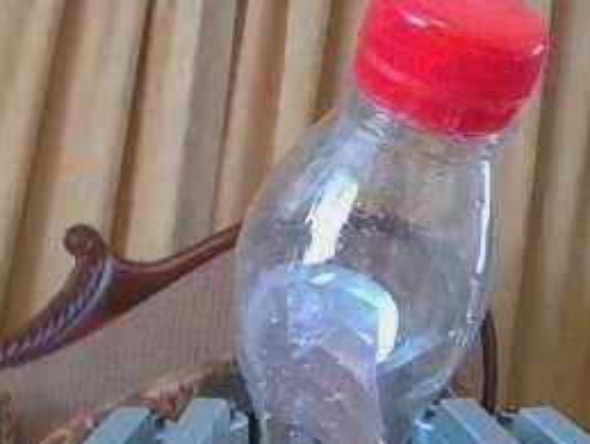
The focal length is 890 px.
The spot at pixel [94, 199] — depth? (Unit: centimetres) 215.9 centimetres
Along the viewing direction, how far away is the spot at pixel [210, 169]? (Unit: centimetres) 221.1 centimetres
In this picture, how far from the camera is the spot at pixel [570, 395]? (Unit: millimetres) 2345 millimetres
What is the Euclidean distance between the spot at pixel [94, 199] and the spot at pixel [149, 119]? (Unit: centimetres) 23.5 centimetres
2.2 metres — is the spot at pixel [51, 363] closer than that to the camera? yes
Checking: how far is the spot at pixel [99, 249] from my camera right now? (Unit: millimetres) 1668 millimetres
